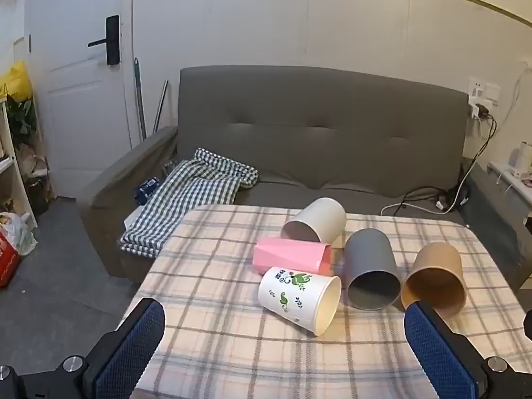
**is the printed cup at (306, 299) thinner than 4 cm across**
nope

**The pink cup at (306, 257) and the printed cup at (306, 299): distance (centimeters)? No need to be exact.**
7 cm

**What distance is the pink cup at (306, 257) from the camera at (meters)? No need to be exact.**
0.37 m

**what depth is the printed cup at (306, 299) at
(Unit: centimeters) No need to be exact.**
30 cm

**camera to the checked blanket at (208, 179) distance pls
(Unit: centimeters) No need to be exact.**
100 cm

